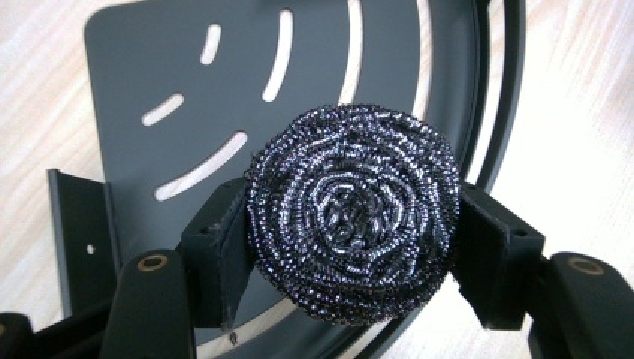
Quick sanity check: point (222, 283) more than 0.2 m out from the camera?
No.
Which is the more distant of the steel-wool scourer seen at (352, 213) and point (138, 174)?
Point (138, 174).
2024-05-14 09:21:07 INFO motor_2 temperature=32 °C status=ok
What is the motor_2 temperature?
32 °C
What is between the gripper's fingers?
A steel-wool scourer is between the gripper's fingers.
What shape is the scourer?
Round, like a coiled disc.
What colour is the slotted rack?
The slotted rack is dark grey.
Give me the depth of the dark slotted corner rack seen at (150, 83).
~0.178 m.
What's the z-distance of point (483, 123) from the camera?
~0.175 m.
